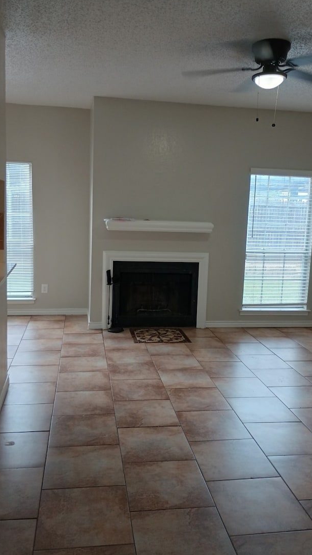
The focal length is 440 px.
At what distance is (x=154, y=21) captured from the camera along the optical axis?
2.75 m

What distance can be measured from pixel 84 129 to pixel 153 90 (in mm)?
1304

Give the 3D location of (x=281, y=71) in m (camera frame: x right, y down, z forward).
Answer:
(0.92, -1.51, 3.21)

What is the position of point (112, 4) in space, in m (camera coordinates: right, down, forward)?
(-0.25, -1.59, 2.55)

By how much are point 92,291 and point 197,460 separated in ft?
9.47

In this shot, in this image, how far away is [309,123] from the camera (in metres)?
5.08

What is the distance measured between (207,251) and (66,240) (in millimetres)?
1775

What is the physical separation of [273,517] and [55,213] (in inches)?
169

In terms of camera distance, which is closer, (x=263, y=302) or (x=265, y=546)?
(x=265, y=546)

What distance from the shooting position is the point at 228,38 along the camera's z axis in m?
2.99

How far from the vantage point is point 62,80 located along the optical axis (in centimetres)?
411

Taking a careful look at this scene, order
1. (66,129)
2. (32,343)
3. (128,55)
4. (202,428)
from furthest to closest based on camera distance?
(66,129) → (32,343) → (128,55) → (202,428)

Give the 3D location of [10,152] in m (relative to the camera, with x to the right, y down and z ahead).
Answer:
(-1.73, -1.49, 5.20)

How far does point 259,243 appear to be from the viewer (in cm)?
528

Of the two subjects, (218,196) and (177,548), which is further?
(218,196)

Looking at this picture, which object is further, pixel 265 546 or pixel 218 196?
pixel 218 196

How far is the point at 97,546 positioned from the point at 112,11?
9.29 ft

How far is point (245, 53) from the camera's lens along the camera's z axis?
10.7ft

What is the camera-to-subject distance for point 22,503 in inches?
80.2

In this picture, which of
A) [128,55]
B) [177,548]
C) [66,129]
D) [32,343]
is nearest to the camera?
[177,548]

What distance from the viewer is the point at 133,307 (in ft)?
16.8

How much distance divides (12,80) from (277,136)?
2.92 metres

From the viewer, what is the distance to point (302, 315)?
5.52 meters
